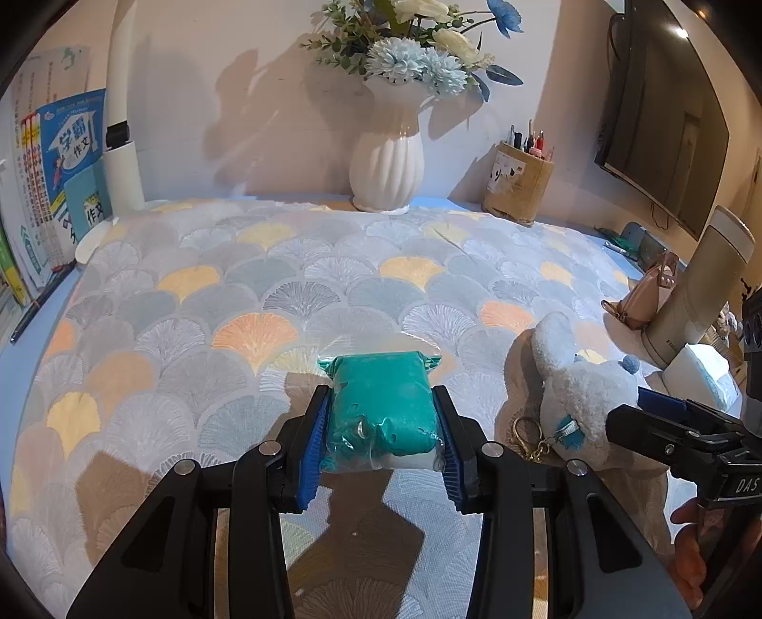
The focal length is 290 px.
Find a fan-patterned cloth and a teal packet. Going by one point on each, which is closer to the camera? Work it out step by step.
Fan-patterned cloth: pixel (238, 286), depth ~ 20.6 cm
Teal packet: pixel (384, 400), depth ~ 9.8 cm
Compare the depths: 9.8 < 20.6
Closer: teal packet
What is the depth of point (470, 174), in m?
0.427
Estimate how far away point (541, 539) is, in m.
0.086
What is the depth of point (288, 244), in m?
0.257
